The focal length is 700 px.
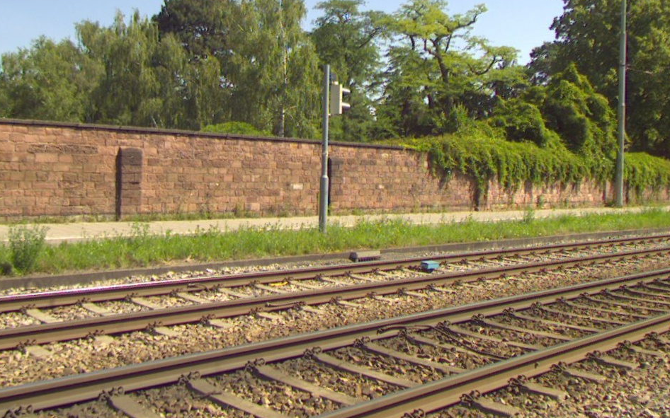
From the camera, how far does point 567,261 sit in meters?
13.0

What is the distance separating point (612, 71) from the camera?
49.8 metres

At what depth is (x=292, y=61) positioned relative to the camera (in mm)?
38487

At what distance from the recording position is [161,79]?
47767 mm

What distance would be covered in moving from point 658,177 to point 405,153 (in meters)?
23.6

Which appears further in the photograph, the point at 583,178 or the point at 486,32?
the point at 486,32

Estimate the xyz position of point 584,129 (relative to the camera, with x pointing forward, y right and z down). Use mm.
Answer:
(32949, 10949, -3424)

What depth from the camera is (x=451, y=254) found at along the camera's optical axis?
13077 mm

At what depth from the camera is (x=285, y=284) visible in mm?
9742

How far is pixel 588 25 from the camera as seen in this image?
2265 inches

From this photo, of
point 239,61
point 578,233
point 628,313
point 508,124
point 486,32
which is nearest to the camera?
point 628,313

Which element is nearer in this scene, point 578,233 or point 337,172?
point 578,233

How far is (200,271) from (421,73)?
1640 inches

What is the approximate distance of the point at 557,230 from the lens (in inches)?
704

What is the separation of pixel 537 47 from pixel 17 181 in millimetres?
76326

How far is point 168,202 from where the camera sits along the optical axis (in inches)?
645

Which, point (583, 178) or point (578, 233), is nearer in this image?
point (578, 233)

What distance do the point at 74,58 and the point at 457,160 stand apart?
48397 millimetres

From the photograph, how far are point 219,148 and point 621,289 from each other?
10.0 meters

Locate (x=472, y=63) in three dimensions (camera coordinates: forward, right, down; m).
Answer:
(47.76, 8.95, -9.28)

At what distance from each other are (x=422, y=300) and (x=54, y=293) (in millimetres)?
4277

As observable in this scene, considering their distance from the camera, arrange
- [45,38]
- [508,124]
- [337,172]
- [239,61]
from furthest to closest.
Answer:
1. [45,38]
2. [239,61]
3. [508,124]
4. [337,172]

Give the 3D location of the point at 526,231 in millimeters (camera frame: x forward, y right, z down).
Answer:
(17087, 4369, 502)
